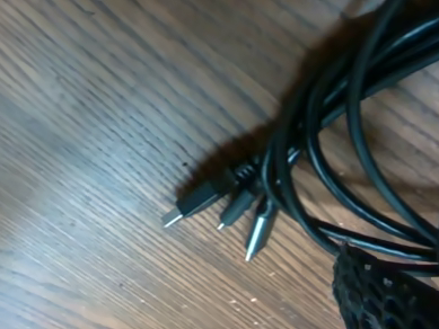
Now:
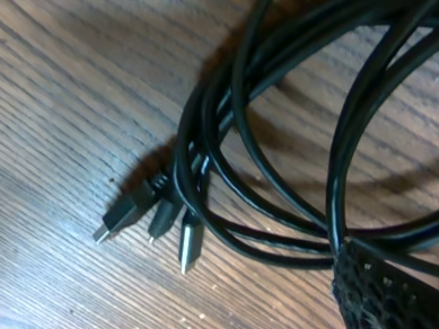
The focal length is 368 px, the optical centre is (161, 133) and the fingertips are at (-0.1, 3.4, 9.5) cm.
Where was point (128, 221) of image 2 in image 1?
[201, 208]
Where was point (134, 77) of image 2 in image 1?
[229, 61]
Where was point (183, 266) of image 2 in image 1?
[248, 254]
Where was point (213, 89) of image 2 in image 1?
[325, 83]
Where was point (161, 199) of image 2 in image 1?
[244, 190]
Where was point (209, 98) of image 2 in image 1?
[318, 92]
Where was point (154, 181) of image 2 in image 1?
[237, 171]
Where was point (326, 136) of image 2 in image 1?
[425, 139]
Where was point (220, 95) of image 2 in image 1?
[330, 89]
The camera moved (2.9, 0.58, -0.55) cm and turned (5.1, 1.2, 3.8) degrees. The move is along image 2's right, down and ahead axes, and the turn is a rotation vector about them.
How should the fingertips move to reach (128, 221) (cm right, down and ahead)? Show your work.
Same point in image 1: (201, 208)
Lens distortion: small
Corrected for the turn = (201, 208) rotated by (-5.1, -1.2, -3.8) degrees = (200, 240)
Parallax in x = 200 - 128 = 72 px
Pixels from centre = 200 - 161 = 39 px
Depth = (focal length * move right - pixels from centre * move ahead) / parallax = (368 * 2.9 - 39 * (-0.55)) / 72 = (1067.2 - (-21.45)) / 72 = 1088.65 / 72 = 15.1 cm
Right of the camera = (x - centre x) * depth / focal length = (128 - 161) * 15.1 / 368 = -1.4 cm
Down from the camera = (y - centre y) * depth / focal length = (221 - 133) * 15.1 / 368 = 3.6 cm
From the fingertips = (right, down, depth) - fingertips = (-1.4, 3.6, 15.1) - (-0.1, 3.4, 9.5) = (-1.3, 0.2, 5.6) cm
Would the fingertips close on that exact spot? no
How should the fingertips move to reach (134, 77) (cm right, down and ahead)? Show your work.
Same point in image 1: (229, 61)
Lens distortion: small
Corrected for the turn = (229, 61) rotated by (-5.1, -1.2, -3.8) degrees = (216, 91)
Parallax in x = 216 - 134 = 82 px
Pixels from centre = 216 - 161 = 55 px
Depth = (focal length * move right - pixels from centre * move ahead) / parallax = (368 * 2.9 - 55 * (-0.55)) / 82 = (1067.2 - (-30.25)) / 82 = 1097.45 / 82 = 13.4 cm
Right of the camera = (x - centre x) * depth / focal length = (134 - 161) * 13.4 / 368 = -1.0 cm
Down from the camera = (y - centre y) * depth / focal length = (77 - 133) * 13.4 / 368 = -2.0 cm
From the fingertips = (right, down, depth) - fingertips = (-1.0, -2.0, 13.4) - (-0.1, 3.4, 9.5) = (-0.9, -5.4, 3.9) cm
Would the fingertips close on that exact spot? no
